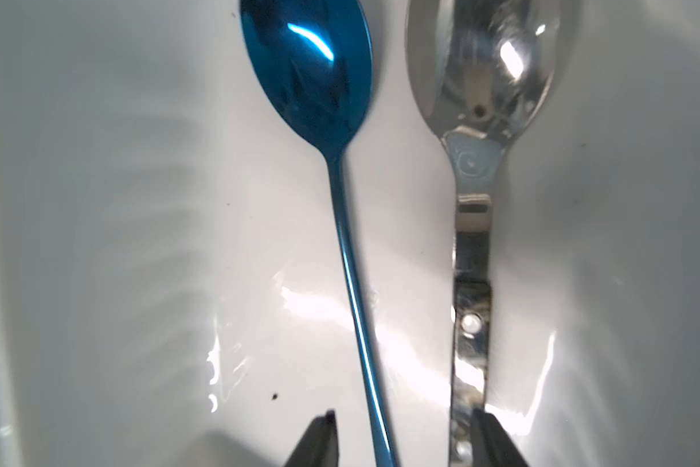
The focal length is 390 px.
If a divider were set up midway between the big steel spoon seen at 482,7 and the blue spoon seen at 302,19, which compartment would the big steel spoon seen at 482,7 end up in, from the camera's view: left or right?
right
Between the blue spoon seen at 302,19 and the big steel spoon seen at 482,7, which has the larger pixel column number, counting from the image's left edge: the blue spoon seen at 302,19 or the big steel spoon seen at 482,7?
the big steel spoon
